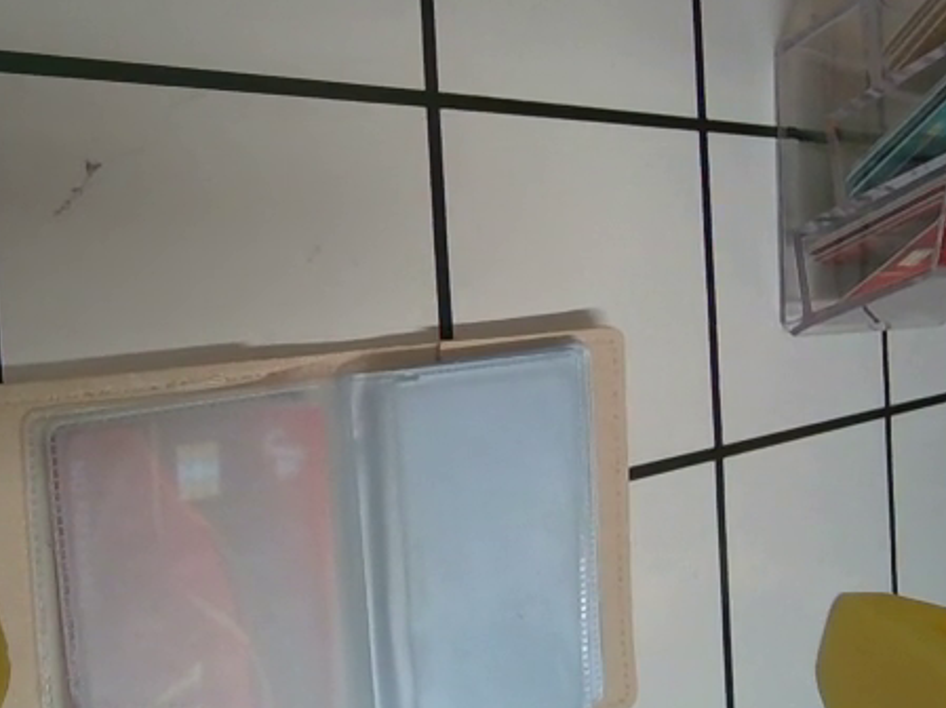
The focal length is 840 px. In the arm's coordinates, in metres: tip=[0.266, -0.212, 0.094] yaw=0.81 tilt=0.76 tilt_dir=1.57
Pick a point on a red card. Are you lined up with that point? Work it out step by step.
Red card: pixel (184, 607)
Spot straight below the gripper: (177, 518)
Gap right in the picture: about 0.001 m
Gap up in the picture: about -0.017 m
Picture right, in the arm's axes = (cos(yaw), sin(yaw)) = (cos(0.81), sin(0.81)) = (0.689, 0.724)
Picture up, in the arm's axes = (-sin(yaw), cos(yaw)) = (-0.724, 0.689)
Move = gap right * picture right + gap up * picture up = 0.001 * (0.689, 0.724) + (-0.017) * (-0.724, 0.689) = (0.013, -0.011) m
Target = tip + move = (0.266, -0.212) + (0.013, -0.011) = (0.279, -0.223) m
Length of the move = sqrt(0.013^2 + (-0.011)^2) = 0.017 m
Lined up (within 0.02 m)? 0.017 < 0.02, so yes
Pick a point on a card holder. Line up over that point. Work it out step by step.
Card holder: pixel (300, 597)
Spot straight below the gripper: (177, 518)
Gap right in the picture: about 0.025 m
Gap up in the picture: about -0.019 m
Picture right, in the arm's axes = (cos(yaw), sin(yaw)) = (cos(0.81), sin(0.81)) = (0.689, 0.724)
Picture up, in the arm's axes = (-sin(yaw), cos(yaw)) = (-0.724, 0.689)
Move = gap right * picture right + gap up * picture up = 0.025 * (0.689, 0.724) + (-0.019) * (-0.724, 0.689) = (0.031, 0.005) m
Target = tip + move = (0.266, -0.212) + (0.031, 0.005) = (0.297, -0.207) m
Length of the move = sqrt(0.031^2 + 0.005^2) = 0.031 m
Lined up before the move (within 0.02 m)? 0.031 >= 0.02, so no
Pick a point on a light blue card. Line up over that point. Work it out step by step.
Light blue card: pixel (479, 544)
Spot straight below the gripper: (177, 518)
Gap right in the picture: about 0.070 m
Gap up in the picture: about -0.013 m
Picture right, in the arm's axes = (cos(yaw), sin(yaw)) = (cos(0.81), sin(0.81)) = (0.689, 0.724)
Picture up, in the arm's axes = (-sin(yaw), cos(yaw)) = (-0.724, 0.689)
Move = gap right * picture right + gap up * picture up = 0.070 * (0.689, 0.724) + (-0.013) * (-0.724, 0.689) = (0.058, 0.042) m
Target = tip + move = (0.266, -0.212) + (0.058, 0.042) = (0.324, -0.170) m
Length of the move = sqrt(0.058^2 + 0.042^2) = 0.072 m
Lined up before the move (within 0.02 m)? 0.072 >= 0.02, so no
